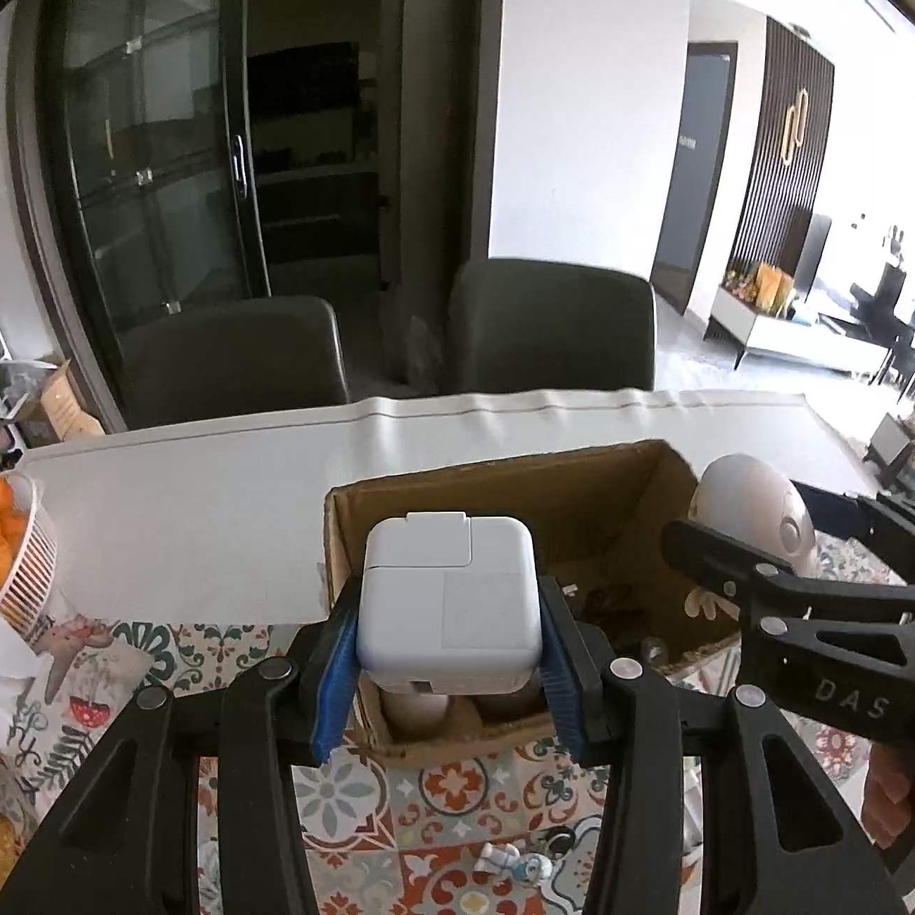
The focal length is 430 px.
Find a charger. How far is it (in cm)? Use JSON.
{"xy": [447, 592], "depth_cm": 9.8}
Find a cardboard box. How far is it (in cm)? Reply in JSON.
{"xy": [596, 509], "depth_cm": 31.8}
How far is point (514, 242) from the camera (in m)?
1.181
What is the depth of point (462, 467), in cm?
25.8
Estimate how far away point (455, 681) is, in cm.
9.4
